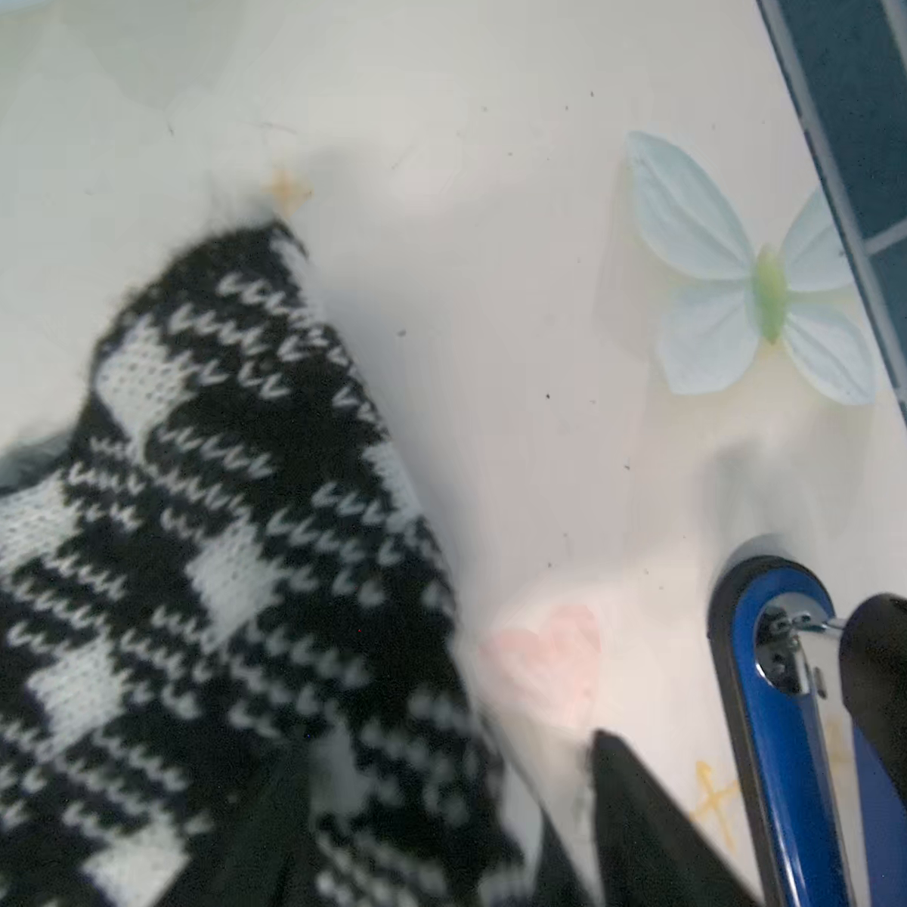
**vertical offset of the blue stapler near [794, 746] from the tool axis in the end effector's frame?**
Down by 0.053 metres.

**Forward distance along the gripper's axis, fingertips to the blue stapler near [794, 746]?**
0.041 metres.

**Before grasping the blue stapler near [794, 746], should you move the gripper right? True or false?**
True.

